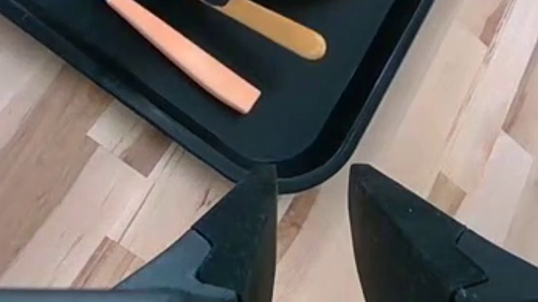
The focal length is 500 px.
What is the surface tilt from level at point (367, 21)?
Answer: 1°.
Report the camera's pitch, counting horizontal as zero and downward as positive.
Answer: 67°.
